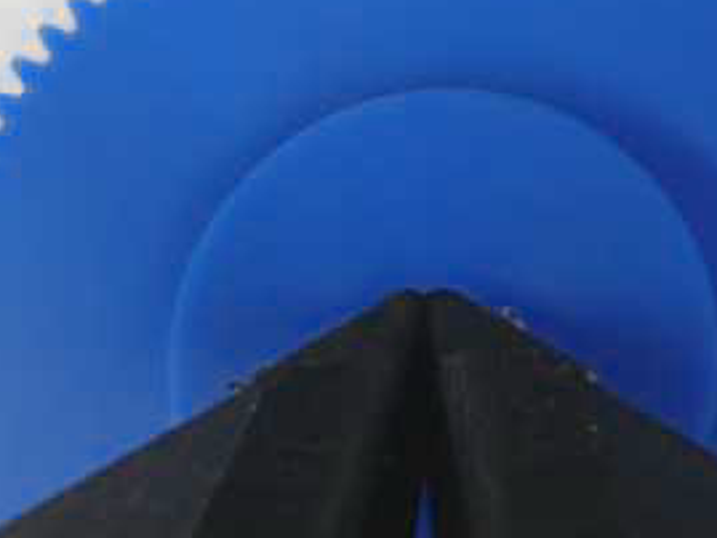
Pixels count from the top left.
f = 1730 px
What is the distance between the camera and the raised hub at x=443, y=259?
approx. 170 mm
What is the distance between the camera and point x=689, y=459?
approx. 106 mm
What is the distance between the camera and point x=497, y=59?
approx. 174 mm
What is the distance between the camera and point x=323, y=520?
approx. 95 mm
